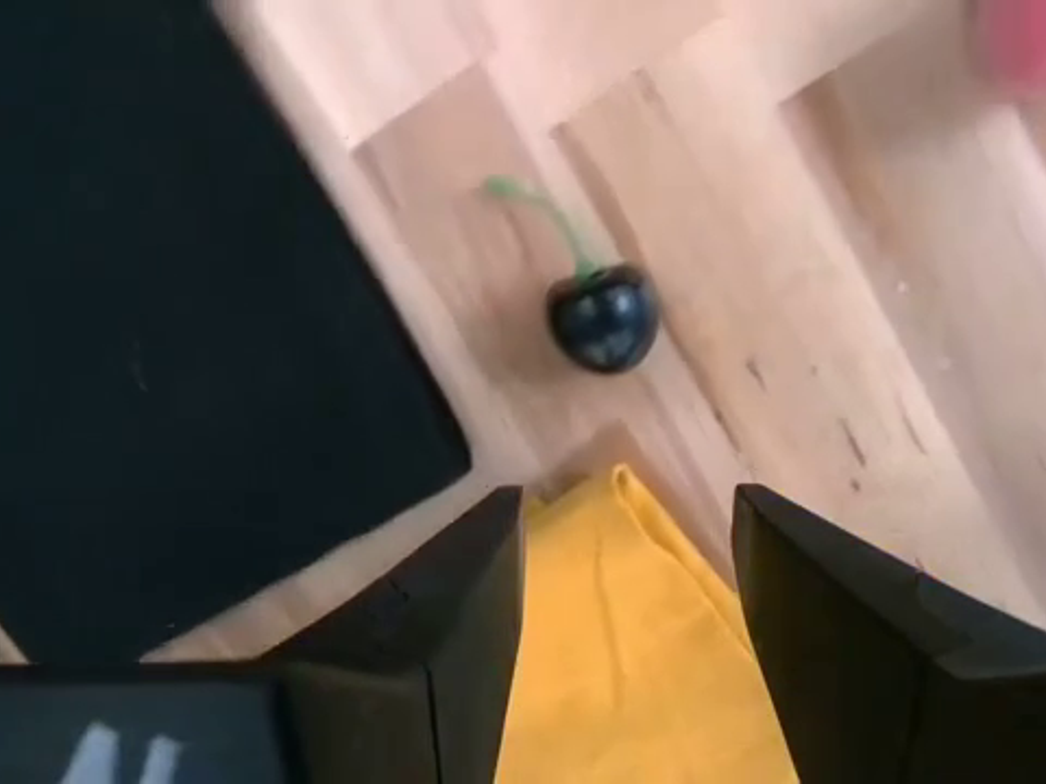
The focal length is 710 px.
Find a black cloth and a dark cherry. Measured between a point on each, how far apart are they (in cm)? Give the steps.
Black cloth: pixel (157, 417), depth ≈ 17.3 cm
Dark cherry: pixel (604, 308), depth ≈ 15.3 cm
Difference in the image plane ≈ 11.1 cm
Depth difference = 17.3 - 15.3 = 2.0 cm
Distance = sqrt(difference in the image plane^2 + depth difference^2) = sqrt(11.1^2 + 2.0^2) = 11.3 cm
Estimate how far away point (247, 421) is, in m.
0.170
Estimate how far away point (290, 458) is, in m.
0.172
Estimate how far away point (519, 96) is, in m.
0.162
